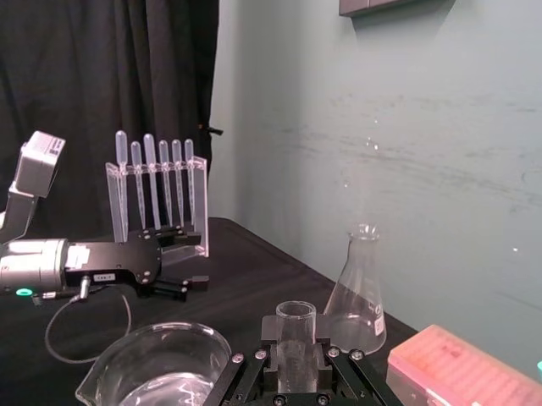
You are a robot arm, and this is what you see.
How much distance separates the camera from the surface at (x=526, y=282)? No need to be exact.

56 centimeters

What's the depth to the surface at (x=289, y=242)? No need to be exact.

113 centimeters

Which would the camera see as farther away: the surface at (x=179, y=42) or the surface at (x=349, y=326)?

The surface at (x=179, y=42)

